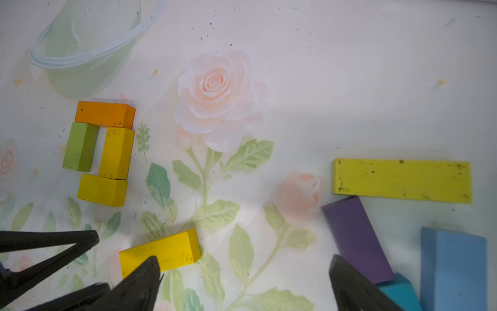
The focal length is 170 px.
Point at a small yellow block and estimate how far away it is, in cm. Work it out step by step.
Location: (116, 154)
Opposite edges: (112, 178), (121, 128)
Span in pixels = sqrt((121 - 112)^2 + (178 - 128)^2) = 51 px
Actual span: about 5.8 cm
Distance from the camera = focal length * actual span / span in pixels = 170 * 5.8 / 51 = 19.3 cm
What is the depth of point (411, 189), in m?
0.132
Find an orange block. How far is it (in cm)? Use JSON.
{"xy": [114, 114], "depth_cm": 21.7}
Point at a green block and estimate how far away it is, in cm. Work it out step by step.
Location: (78, 157)
Opposite edges: (75, 170), (85, 123)
Span in pixels = sqrt((85 - 75)^2 + (170 - 123)^2) = 48 px
Actual span: about 5.9 cm
Distance from the camera = focal length * actual span / span in pixels = 170 * 5.9 / 48 = 20.9 cm
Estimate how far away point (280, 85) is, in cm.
18.2
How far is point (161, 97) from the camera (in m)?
0.219
